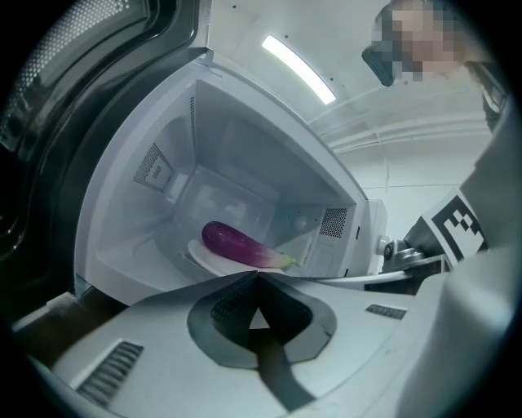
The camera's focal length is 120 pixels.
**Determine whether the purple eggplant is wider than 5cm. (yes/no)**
No

